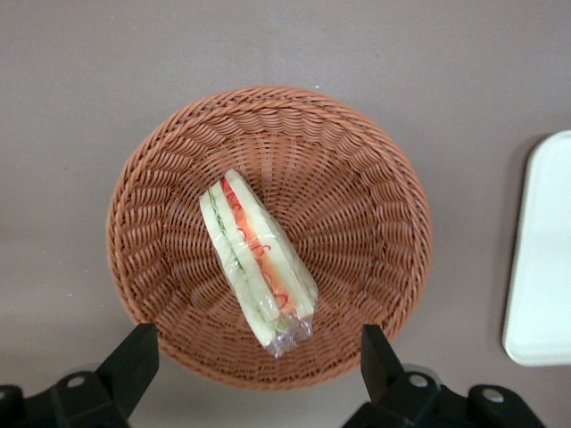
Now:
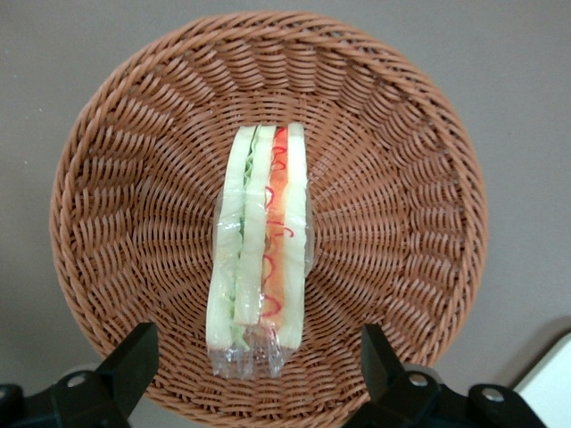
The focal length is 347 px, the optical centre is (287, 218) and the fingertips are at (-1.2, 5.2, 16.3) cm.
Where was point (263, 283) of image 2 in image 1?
[271, 289]
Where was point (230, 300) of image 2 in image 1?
[258, 312]
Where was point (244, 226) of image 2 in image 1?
[240, 262]
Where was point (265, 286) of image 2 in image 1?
[273, 290]
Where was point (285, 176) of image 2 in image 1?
[242, 213]
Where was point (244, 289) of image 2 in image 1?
[260, 301]
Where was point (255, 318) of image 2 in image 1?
[277, 313]
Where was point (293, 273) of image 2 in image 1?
[283, 270]
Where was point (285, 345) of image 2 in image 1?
[304, 316]
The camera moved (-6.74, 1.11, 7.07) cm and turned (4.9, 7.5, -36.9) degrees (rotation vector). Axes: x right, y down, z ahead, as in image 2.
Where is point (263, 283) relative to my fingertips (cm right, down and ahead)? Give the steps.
Same point in image 1: (271, 289)
Lens distortion: small
Corrected for the turn = (271, 289) rotated by (-4.9, -7.5, 36.9) degrees = (176, 281)
Shift in x = 176 - 263 = -87 px
Pixels from centre = 176 - 287 = -111 px
Depth = (focal length × move right - pixels from centre × move ahead) / shift = (347 × (-6.74) - (-111) × 7.07) / (-87) = (-2338.78 - (-784.77)) / (-87) = -1554.01 / (-87) = 17.9 cm
Right of the camera = (x - centre x) × depth / focal length = (263 - 287) × 17.9 / 347 = -1.2 cm
Down from the camera = (y - centre y) × depth / focal length = (283 - 218) × 17.9 / 347 = 3.4 cm
From the fingertips = (right, down, depth) - fingertips = (-1.2, 3.4, 17.9) - (-1.2, 5.2, 16.3) = (0.0, -1.8, 1.6) cm
Would the fingertips close on that exact spot? no
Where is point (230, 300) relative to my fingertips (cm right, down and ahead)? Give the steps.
Same point in image 1: (258, 312)
Lens distortion: small
Corrected for the turn = (258, 312) rotated by (-4.9, -7.5, 36.9) degrees = (150, 293)
Shift in x = 150 - 230 = -80 px
Pixels from centre = 150 - 287 = -137 px
Depth = (focal length × move right - pixels from centre × move ahead) / shift = (347 × (-6.74) - (-137) × 7.07) / (-80) = (-2338.78 - (-968.59)) / (-80) = -1370.19 / (-80) = 17.1 cm
Right of the camera = (x - centre x) × depth / focal length = (230 - 287) × 17.1 / 347 = -2.8 cm
Down from the camera = (y - centre y) × depth / focal length = (300 - 218) × 17.1 / 347 = 4.0 cm
From the fingertips = (right, down, depth) - fingertips = (-2.8, 4.0, 17.1) - (-1.2, 5.2, 16.3) = (-1.6, -1.2, 0.8) cm
Would the fingertips close on that exact spot? maybe
